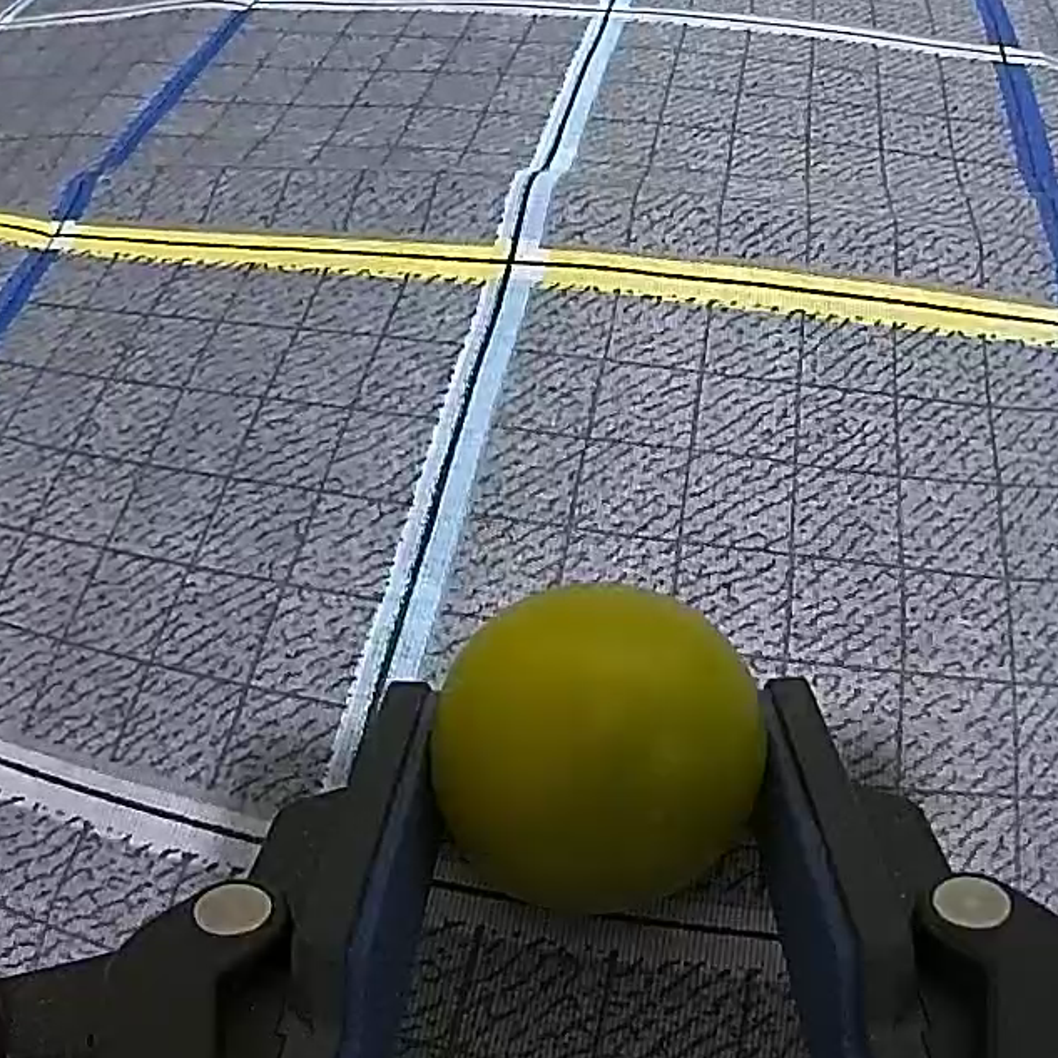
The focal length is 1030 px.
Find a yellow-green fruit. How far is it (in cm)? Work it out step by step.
Position in the image: (600, 719)
Edge pixels: (430, 748), (762, 748)
Span in pixels = 762 − 430 = 332 px
True span ≈ 3.4 cm
Depth = focal length × true span / span in pixels = 1030 × 3.4 / 332 = 10.5 cm
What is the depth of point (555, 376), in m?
0.167
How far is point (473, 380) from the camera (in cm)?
16.7
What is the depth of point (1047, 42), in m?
0.242
